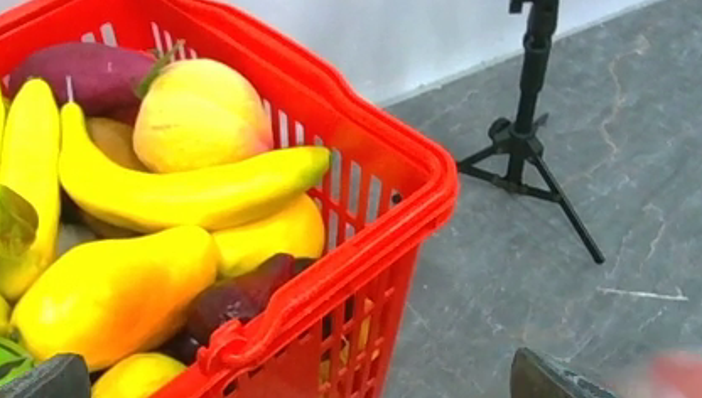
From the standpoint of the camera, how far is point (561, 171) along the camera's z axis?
698 millimetres

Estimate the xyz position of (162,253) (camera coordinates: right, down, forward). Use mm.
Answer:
(-94, 28, 359)

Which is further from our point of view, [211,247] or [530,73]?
[530,73]

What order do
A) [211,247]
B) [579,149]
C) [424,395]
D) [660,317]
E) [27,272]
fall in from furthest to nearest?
[579,149], [660,317], [424,395], [211,247], [27,272]

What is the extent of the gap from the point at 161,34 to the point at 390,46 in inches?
11.90

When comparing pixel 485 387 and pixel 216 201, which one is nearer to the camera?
pixel 216 201

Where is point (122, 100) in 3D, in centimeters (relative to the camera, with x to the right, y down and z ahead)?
(-14.1, -6.0, 44.8)

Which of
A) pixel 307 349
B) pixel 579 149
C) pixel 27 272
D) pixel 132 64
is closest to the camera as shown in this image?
pixel 27 272

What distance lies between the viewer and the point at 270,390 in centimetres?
36.3

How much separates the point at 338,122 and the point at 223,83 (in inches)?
2.81

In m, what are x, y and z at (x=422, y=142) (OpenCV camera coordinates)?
(0.035, -0.027, 0.371)

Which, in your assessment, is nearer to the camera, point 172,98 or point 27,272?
point 27,272

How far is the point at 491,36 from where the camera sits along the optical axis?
825 mm

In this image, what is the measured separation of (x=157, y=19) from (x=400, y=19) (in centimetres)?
30.4

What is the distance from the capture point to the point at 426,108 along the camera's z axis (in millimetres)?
771

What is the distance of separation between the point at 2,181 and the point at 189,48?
0.158 m

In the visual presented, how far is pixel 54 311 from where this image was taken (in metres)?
0.314

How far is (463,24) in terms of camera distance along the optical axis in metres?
0.795

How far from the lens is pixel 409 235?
34.1cm

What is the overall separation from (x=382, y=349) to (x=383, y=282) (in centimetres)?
8.3

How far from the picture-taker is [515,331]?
0.574 metres

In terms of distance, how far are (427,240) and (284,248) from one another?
0.800 ft

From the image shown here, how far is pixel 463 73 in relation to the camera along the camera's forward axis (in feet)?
2.649
